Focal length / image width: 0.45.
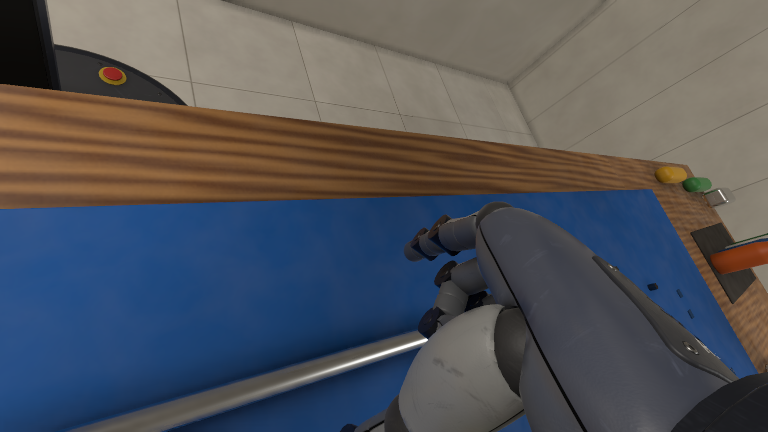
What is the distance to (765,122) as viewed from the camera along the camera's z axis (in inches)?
63.50

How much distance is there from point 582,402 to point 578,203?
654mm

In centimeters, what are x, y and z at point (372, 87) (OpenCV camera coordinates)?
(-5.4, -60.7, 170.5)

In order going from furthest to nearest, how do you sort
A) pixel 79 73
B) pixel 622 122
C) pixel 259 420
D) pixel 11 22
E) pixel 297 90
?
1. pixel 622 122
2. pixel 297 90
3. pixel 79 73
4. pixel 11 22
5. pixel 259 420

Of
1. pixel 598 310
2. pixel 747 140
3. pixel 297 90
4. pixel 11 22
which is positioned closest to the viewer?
pixel 598 310

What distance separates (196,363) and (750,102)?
236.5 cm

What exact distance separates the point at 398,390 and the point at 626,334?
0.843 ft

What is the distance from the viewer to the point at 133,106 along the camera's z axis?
0.943 feet

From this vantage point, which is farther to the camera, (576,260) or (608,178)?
(608,178)

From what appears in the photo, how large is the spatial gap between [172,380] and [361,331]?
13.7 cm

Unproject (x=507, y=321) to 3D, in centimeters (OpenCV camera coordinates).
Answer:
(3.2, 2.7, 9.3)

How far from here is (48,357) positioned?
19.3 centimetres

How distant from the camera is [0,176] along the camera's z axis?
0.223 meters

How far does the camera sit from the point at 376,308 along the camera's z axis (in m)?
0.319

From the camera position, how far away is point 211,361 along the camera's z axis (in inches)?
9.20

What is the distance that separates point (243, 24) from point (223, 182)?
1391mm

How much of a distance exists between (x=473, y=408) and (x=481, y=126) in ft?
7.187

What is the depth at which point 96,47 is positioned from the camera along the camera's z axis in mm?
1053

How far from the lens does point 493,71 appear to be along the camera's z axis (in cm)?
239.6

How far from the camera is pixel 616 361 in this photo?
0.069m

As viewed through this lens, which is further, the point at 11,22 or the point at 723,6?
the point at 723,6

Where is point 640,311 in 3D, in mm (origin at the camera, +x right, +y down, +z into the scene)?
(58, 22, 81)
